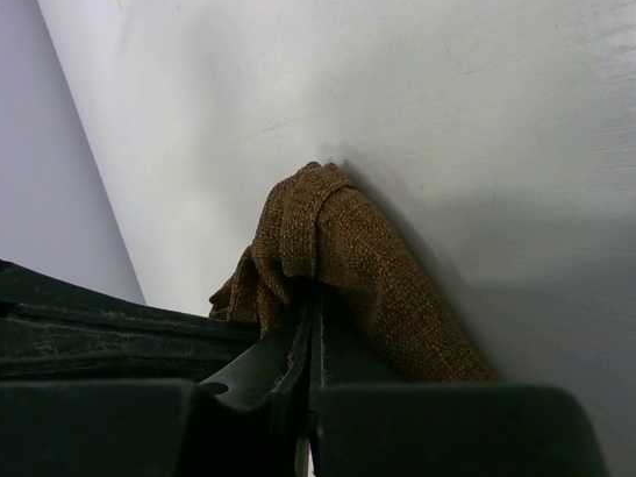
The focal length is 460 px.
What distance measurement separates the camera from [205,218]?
0.283 m

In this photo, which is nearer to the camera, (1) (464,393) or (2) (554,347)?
(1) (464,393)

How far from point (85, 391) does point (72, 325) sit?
90 mm

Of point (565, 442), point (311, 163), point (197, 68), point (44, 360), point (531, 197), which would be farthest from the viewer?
point (197, 68)

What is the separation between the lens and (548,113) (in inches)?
2.95

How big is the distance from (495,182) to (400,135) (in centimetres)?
2.8

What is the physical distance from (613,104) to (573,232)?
2.2cm

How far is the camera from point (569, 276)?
81mm

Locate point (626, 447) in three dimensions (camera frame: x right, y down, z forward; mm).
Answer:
(56, 38, 81)

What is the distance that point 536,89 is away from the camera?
2.96 inches

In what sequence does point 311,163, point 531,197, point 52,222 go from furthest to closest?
point 52,222, point 311,163, point 531,197

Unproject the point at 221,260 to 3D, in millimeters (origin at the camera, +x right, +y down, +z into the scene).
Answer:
(-58, 13, 280)

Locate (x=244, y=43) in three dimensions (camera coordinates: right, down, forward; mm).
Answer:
(-26, -69, 163)

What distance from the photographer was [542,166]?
0.079 m

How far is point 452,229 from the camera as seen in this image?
0.336 ft

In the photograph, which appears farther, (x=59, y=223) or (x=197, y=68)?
(x=59, y=223)

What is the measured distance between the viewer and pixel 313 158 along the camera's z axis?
147mm

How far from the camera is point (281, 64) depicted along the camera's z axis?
145 mm

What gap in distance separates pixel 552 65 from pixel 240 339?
0.101 metres

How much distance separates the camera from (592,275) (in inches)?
3.02

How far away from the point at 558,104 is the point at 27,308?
4.80 inches

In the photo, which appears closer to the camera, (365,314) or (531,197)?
(531,197)

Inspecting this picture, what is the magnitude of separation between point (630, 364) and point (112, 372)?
11.0 cm
